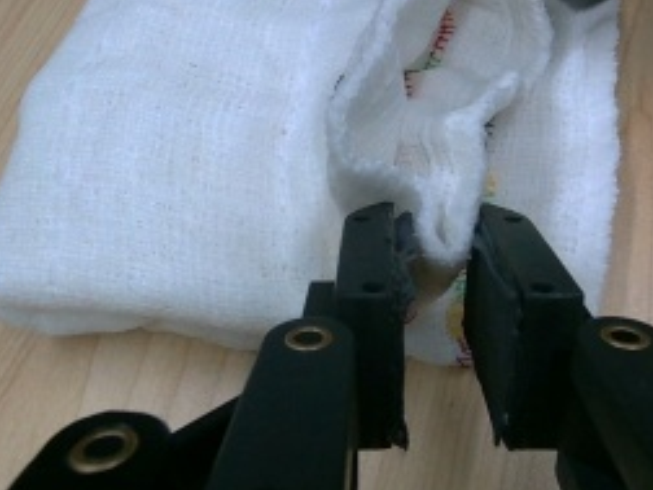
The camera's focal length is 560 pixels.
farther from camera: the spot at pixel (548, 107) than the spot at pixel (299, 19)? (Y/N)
N
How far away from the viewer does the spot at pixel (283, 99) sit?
around 13.1 cm
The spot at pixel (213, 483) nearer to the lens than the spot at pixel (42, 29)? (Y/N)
Y
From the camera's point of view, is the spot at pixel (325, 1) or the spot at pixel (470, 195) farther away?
the spot at pixel (325, 1)
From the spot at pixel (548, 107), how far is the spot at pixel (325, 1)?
around 6.6 cm
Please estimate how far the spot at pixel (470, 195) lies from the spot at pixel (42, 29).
around 18.1 cm
